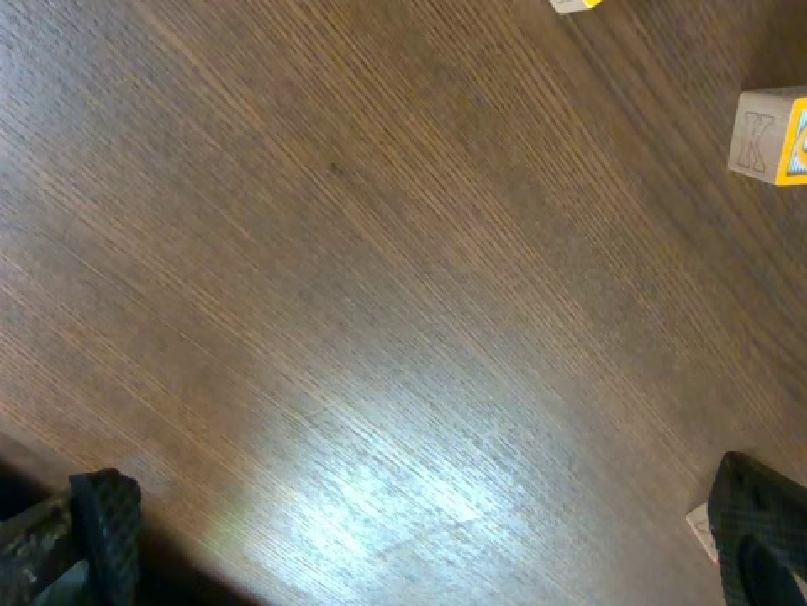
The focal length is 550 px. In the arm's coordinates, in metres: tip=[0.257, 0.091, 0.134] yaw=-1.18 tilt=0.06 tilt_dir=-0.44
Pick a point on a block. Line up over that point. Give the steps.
Block: pixel (804, 125)
Going straight down, the gripper lands at: (391, 243)
Gap right in the image ≈ 0.142 m
Gap up in the image ≈ 0.052 m
Image right, in the arm's axes = (cos(yaw), sin(yaw)) = (cos(-1.18), sin(-1.18)) = (0.381, -0.925)
Image up, in the arm's axes = (-sin(yaw), cos(yaw)) = (0.925, 0.381)
Move = gap right · image right + gap up · image up = 0.142 · (0.381, -0.925) + 0.052 · (0.925, 0.381) = (0.102, -0.112) m
Target = tip + move = (0.257, 0.091) + (0.102, -0.112) = (0.359, -0.021) m
Length of the move = √(0.102² + (-0.112)²) = 0.151 m
Lined up before moving (within 0.02 m)? 0.151 ≥ 0.02, so no
